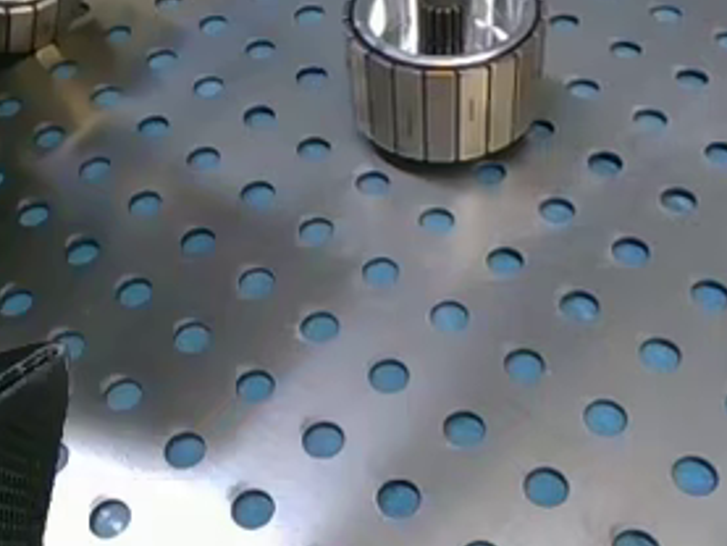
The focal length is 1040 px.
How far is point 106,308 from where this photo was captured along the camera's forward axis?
17.8 cm

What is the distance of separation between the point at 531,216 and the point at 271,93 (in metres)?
0.061

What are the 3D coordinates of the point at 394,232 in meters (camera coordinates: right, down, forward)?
(0.005, -0.007, 0.185)

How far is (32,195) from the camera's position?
19.6 cm

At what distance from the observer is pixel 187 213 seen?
19.1 centimetres

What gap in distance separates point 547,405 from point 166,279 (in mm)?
69

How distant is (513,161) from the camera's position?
19.5cm

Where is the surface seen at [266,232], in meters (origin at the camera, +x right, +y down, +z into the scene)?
(-0.018, -0.007, 0.187)

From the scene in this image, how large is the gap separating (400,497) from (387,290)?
3.8 centimetres

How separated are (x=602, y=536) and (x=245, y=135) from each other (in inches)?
4.05

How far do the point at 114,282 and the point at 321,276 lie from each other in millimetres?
37

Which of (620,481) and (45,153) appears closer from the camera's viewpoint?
(620,481)

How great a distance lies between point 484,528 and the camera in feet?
0.484

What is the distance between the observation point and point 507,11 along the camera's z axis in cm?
19.2

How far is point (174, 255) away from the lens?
7.27 inches

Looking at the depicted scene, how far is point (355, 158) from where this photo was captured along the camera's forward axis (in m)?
0.198

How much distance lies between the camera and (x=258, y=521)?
0.496 feet

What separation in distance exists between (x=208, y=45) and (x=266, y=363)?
0.281 feet

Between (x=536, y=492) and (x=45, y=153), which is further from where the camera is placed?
(x=45, y=153)

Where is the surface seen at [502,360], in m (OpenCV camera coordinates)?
(0.022, 0.014, 0.166)
